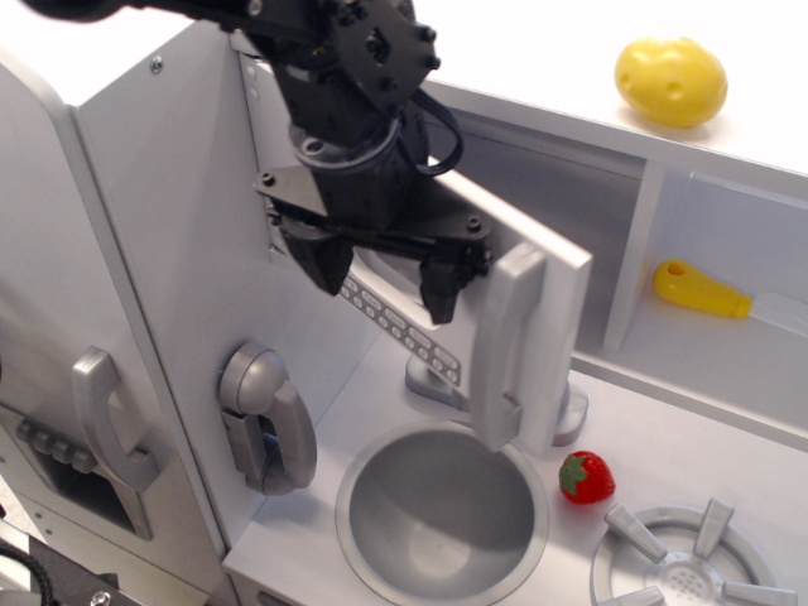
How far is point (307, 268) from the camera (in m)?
0.351
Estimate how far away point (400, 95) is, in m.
0.256
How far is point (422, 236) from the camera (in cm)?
29.9
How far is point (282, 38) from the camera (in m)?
0.249
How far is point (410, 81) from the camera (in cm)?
25.7
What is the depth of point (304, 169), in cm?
32.5
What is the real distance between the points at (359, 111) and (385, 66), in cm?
1.9
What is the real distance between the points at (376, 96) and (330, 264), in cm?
12.4
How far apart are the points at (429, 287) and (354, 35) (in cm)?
12.3
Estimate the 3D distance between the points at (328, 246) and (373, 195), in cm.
7.2
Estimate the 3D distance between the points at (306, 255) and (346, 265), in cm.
3.7
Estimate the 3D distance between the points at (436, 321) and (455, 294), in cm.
3.0
